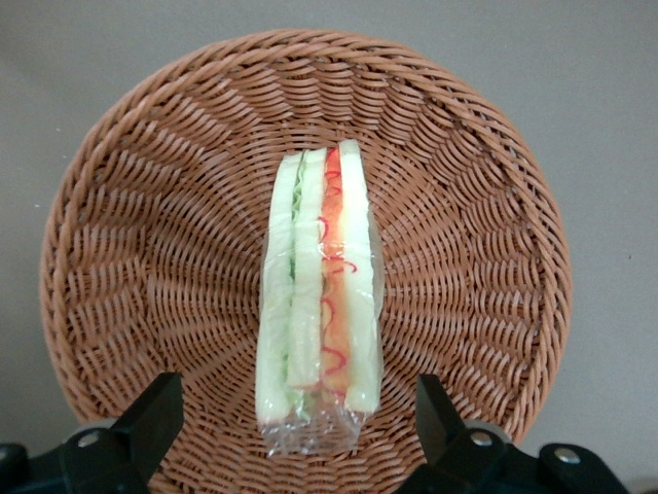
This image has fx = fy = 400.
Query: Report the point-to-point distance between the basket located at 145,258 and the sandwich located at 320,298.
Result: 0.153 m
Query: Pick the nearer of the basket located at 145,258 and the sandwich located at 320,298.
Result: The sandwich
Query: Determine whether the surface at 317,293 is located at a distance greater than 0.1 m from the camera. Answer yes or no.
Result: Yes
